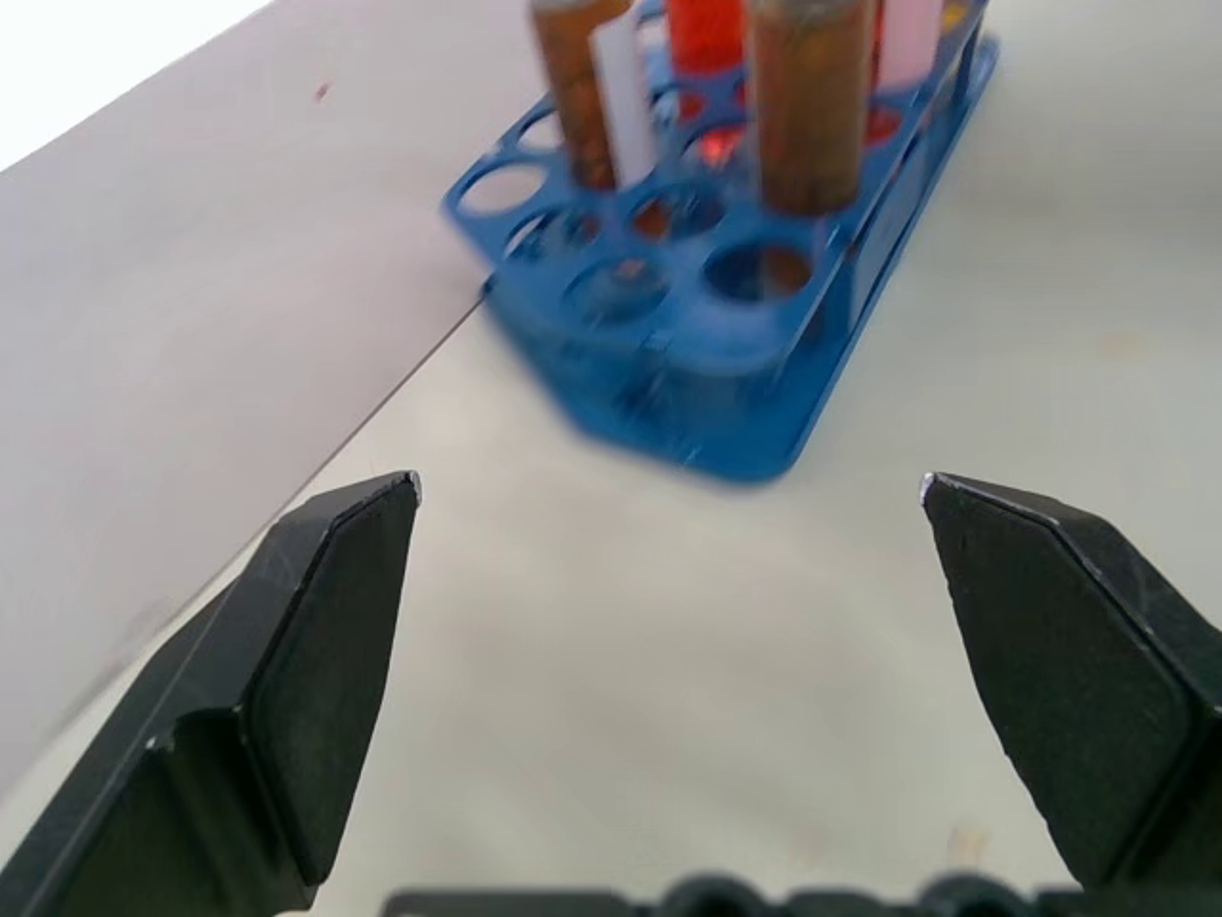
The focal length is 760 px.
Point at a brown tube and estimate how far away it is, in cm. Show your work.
Position in the image: (808, 42)
Edge pixels: (757, 107), (865, 107)
Span in pixels = 865 - 757 = 108 px
True span ≈ 2.7 cm
Distance from the camera = focal length × true span / span in pixels = 760 × 2.7 / 108 = 19.0 cm
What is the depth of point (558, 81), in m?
0.20
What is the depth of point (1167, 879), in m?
0.06
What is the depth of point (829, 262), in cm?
19.1
